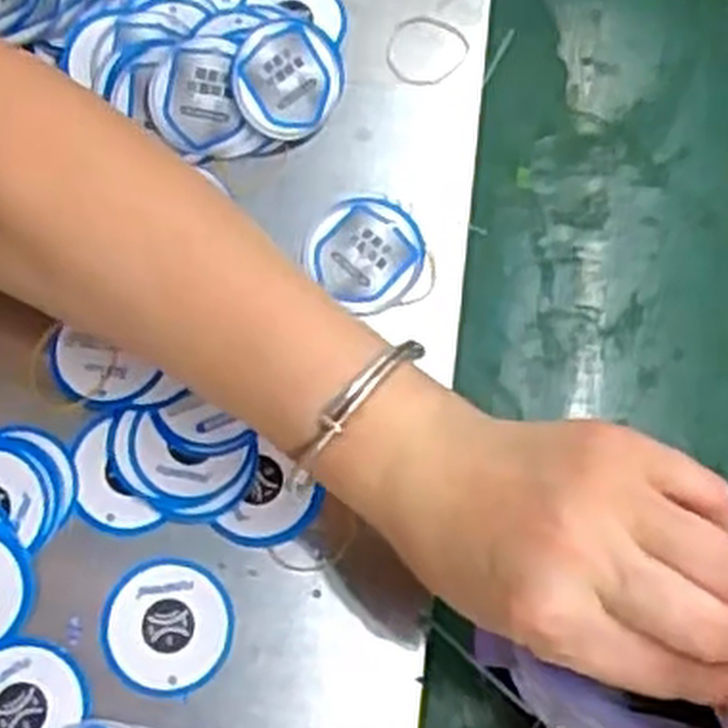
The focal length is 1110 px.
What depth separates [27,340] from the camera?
19.89 inches

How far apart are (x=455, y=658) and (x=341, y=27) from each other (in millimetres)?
273

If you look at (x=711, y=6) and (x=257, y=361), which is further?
(x=711, y=6)

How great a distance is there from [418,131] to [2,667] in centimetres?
27.4

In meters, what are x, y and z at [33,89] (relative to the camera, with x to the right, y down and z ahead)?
(-0.113, -0.094, 0.367)

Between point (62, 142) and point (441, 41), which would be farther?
point (441, 41)

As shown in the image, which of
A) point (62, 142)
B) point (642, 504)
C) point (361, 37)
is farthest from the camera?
point (361, 37)

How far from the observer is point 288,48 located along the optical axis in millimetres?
459

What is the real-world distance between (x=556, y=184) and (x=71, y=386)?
23.7 cm

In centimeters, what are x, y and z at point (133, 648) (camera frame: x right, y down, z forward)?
(-8.6, 10.5, 41.9)

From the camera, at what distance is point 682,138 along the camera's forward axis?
518 millimetres

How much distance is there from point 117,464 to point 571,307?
0.686 feet

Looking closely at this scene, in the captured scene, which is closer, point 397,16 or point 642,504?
point 642,504

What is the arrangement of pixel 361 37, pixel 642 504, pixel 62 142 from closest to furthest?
pixel 642 504
pixel 62 142
pixel 361 37

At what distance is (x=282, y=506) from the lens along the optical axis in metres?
0.433

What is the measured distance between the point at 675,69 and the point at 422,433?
266 millimetres

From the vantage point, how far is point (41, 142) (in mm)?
360

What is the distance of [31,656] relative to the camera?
0.412m

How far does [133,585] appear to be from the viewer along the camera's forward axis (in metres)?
0.424

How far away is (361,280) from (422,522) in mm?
137

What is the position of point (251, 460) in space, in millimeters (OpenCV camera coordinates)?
(-44, 37, 435)

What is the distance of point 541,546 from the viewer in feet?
1.070

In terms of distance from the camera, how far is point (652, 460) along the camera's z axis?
34.2cm
